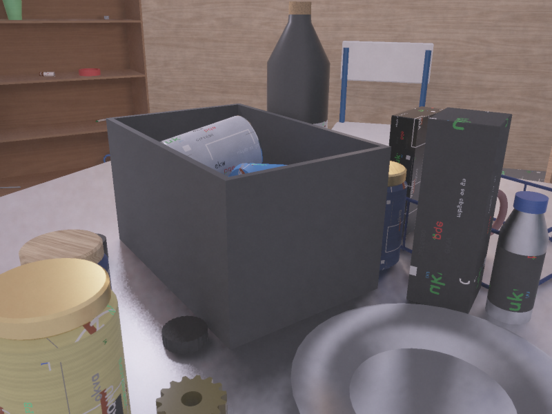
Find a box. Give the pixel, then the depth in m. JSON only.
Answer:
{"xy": [456, 205], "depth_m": 0.508}

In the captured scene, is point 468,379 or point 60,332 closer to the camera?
point 60,332

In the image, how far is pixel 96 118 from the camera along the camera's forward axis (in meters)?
2.50

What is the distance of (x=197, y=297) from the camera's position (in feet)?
1.71

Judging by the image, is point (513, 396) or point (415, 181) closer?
point (513, 396)

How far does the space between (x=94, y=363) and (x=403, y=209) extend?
414 mm

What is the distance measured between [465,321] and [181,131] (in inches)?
17.23

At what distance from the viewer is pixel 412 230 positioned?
0.74 metres

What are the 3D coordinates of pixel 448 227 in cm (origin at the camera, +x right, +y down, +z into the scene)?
(17.6, 2.1, 51.9)

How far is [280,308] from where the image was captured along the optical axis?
507 millimetres

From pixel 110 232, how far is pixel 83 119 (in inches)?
76.12

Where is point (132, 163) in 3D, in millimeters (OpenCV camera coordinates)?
(-170, -52, 602)

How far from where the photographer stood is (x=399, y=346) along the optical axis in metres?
0.48

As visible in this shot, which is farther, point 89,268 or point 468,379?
point 468,379

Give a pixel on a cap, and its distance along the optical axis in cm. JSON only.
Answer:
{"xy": [185, 334], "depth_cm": 48.4}

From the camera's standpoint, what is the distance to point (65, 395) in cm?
30.8

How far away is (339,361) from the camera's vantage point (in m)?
0.46

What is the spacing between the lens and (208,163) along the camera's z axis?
0.57 meters

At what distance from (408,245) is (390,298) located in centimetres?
14.8

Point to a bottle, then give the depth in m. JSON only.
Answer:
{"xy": [519, 260], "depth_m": 0.503}
